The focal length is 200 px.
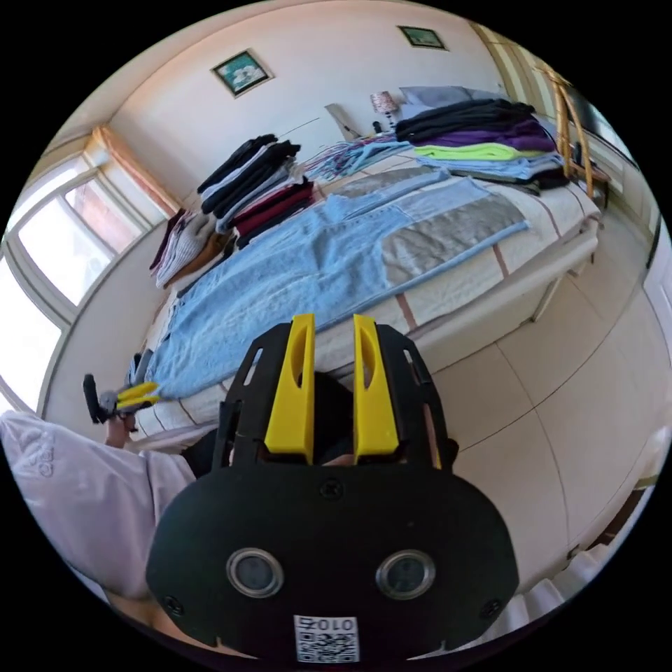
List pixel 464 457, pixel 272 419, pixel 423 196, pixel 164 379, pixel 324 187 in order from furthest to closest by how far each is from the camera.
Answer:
1. pixel 324 187
2. pixel 464 457
3. pixel 164 379
4. pixel 423 196
5. pixel 272 419

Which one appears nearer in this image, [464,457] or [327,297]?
[327,297]

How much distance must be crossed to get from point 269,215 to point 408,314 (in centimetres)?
63.0

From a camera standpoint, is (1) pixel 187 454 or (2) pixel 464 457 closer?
(1) pixel 187 454

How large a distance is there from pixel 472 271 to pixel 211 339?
535 mm

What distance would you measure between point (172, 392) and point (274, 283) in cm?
40.8

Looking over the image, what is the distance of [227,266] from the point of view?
62.1 centimetres

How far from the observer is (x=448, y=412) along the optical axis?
64.8cm

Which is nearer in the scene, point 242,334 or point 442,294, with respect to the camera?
point 442,294

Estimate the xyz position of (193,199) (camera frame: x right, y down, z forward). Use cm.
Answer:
(-171.0, -169.5, 157.7)

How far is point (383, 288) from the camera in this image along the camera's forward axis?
282mm

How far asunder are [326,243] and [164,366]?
1.984 feet

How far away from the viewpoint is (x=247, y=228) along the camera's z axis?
2.080 feet

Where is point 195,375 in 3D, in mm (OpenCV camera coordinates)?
(-331, 77, 385)

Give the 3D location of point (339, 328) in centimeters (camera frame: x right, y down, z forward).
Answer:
(0.3, -2.2, 31.0)

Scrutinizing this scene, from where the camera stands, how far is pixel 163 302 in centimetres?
112.3

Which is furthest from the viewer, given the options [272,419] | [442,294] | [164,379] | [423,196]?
[164,379]

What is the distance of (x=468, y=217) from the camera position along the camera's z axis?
0.257 m

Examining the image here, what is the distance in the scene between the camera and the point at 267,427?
2.55 inches

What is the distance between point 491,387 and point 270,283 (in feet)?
2.715

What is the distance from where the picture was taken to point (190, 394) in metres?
0.389

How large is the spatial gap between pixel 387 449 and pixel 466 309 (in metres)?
0.320

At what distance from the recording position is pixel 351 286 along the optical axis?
30.1 centimetres
